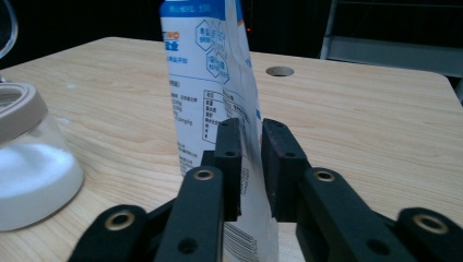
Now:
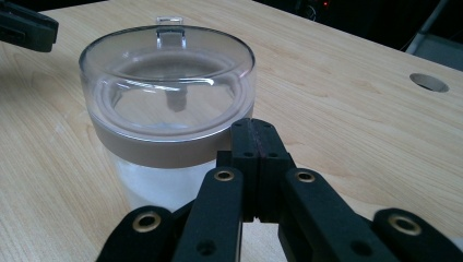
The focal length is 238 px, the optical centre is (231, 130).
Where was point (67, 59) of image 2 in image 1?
out of view
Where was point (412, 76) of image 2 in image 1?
[269, 70]
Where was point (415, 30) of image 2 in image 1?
[322, 36]
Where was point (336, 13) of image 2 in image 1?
[258, 36]
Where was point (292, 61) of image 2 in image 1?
[167, 80]
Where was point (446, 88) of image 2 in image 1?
[292, 73]
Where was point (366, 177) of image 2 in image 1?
hidden
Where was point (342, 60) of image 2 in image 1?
hidden
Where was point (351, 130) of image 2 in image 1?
hidden
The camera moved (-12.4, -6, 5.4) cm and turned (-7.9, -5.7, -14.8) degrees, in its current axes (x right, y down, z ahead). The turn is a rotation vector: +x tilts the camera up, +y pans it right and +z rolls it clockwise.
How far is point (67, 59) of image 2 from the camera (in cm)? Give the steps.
Match in image 1: out of view, so can't triangulate
Depth ≈ 29.8 cm
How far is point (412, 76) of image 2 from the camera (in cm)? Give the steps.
Match in image 1: (269, 70)
Lens distortion: small
With the camera's turn undone = (269, 70) rotated by (7.9, 5.7, 14.8) degrees = (315, 48)
Shift in x = 315 - 412 = -97 px
Pixels from centre = 315 - 231 = 84 px
Depth = (focal length × move right - pixels from centre × move ahead) / shift = (238 × (-12.4) - 84 × 5.4) / (-97) = (-2951.2 - 453.6) / (-97) = -3404.8 / (-97) = 35.1 cm
